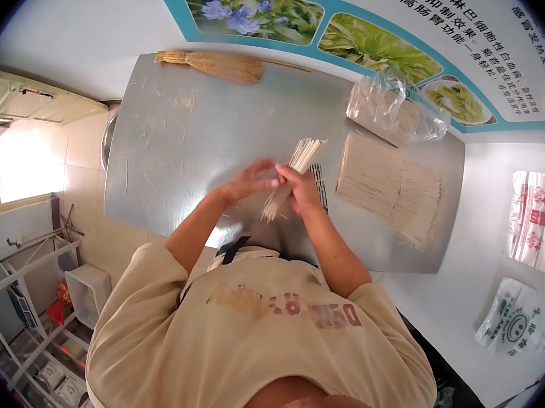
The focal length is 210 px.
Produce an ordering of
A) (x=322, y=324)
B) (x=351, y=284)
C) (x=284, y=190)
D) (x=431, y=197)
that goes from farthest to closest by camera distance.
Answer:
(x=431, y=197) > (x=284, y=190) > (x=351, y=284) > (x=322, y=324)

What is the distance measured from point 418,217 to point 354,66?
2.099 ft

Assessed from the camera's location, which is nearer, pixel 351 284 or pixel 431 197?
pixel 351 284

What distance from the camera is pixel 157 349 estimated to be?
15.9cm

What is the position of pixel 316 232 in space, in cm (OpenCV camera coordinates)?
(9.4, 6.2, 44.2)

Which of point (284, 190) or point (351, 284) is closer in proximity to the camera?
point (351, 284)

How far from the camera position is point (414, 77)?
44.7 centimetres

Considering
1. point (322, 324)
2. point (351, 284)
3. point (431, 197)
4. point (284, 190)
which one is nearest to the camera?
point (322, 324)

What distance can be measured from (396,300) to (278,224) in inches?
38.02

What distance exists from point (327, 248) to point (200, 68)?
2.265 feet

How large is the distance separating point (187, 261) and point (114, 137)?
62.3cm

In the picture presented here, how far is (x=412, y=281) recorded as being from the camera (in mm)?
947

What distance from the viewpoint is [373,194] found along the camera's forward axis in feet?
2.263

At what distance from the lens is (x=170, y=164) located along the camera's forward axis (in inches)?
25.65

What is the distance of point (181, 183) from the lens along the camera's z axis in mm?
664

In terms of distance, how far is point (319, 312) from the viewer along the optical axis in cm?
30.8

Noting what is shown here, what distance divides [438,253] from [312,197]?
0.865 metres

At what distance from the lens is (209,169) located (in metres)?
0.680

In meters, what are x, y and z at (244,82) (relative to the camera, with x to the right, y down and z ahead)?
(-0.091, -0.401, 0.602)

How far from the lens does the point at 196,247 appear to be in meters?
0.422

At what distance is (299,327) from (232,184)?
308mm

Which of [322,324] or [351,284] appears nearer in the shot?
[322,324]

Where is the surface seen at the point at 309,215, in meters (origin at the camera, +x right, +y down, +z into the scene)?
(0.080, 0.024, 0.451)
